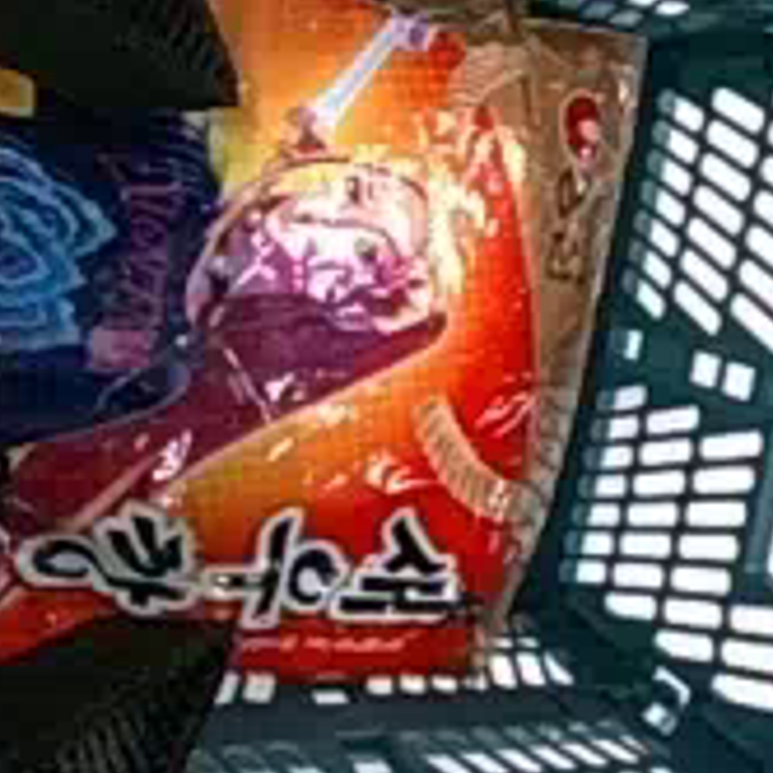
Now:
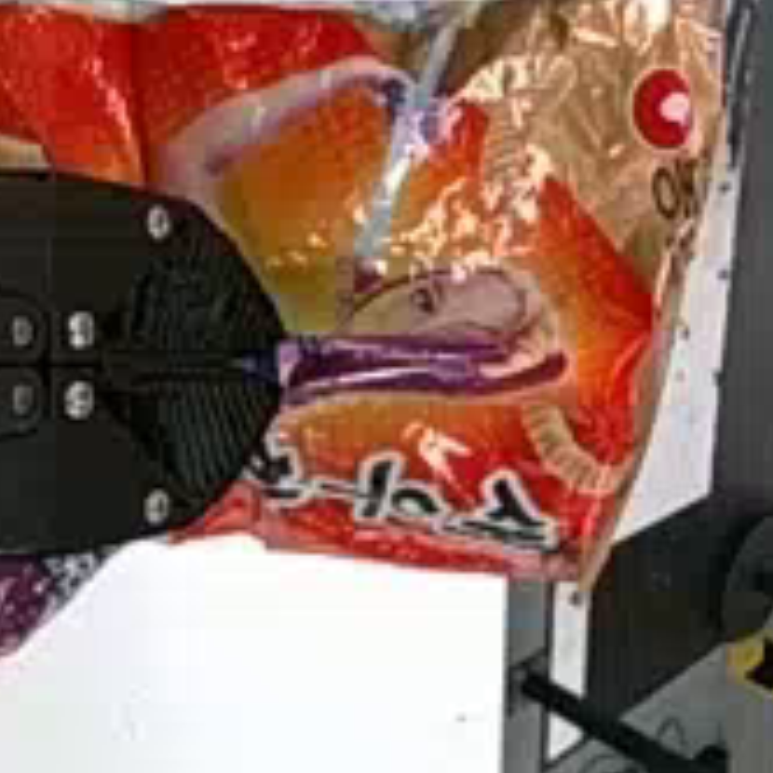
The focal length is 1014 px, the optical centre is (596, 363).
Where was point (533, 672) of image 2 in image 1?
out of view
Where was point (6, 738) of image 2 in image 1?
out of view
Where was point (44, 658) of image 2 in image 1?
out of view
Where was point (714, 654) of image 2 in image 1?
out of view
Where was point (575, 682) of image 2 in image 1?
out of view
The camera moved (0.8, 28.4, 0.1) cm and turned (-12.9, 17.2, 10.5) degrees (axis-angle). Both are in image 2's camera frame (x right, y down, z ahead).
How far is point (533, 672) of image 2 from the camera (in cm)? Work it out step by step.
Match in image 1: out of view, so can't triangulate
Depth ≈ 187.1 cm
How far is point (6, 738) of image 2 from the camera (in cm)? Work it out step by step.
Match in image 1: out of view, so can't triangulate
Depth ≈ 37.0 cm
